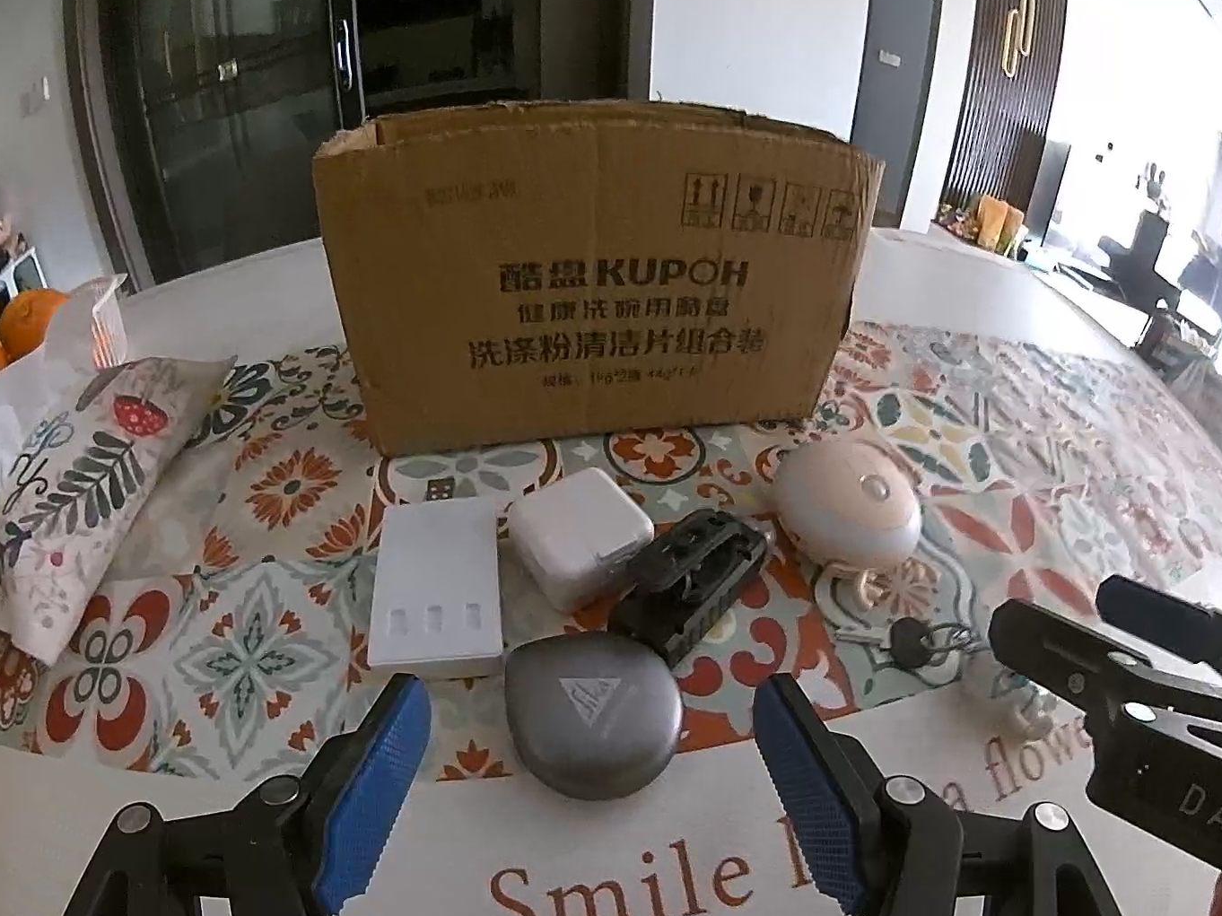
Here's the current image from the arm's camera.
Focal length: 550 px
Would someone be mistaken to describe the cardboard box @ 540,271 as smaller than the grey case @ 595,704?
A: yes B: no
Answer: A: yes
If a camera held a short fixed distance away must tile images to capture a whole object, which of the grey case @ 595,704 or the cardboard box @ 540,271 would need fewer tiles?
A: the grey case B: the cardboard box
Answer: A: the grey case
